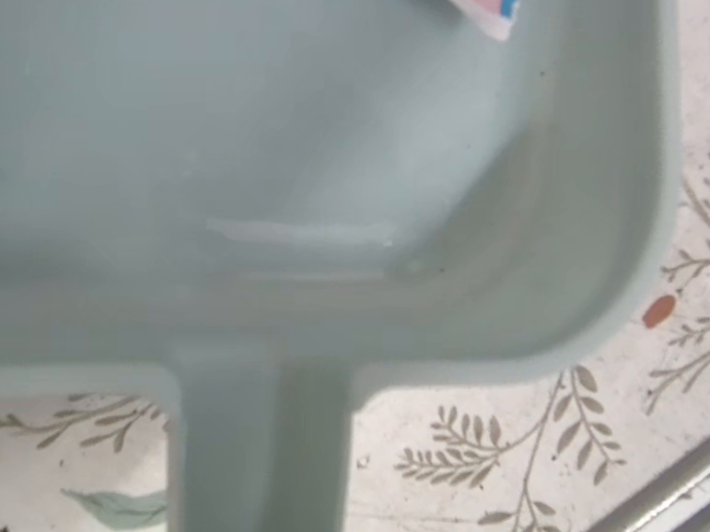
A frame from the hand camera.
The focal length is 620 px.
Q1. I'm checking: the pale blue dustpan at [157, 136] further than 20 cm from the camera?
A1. no

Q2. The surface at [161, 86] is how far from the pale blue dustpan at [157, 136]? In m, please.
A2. 0.008 m

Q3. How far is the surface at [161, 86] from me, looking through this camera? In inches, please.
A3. 3.8 in

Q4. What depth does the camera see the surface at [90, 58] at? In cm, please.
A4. 9.3 cm

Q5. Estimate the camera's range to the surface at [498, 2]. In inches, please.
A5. 4.0 in

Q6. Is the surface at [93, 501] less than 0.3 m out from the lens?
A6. yes

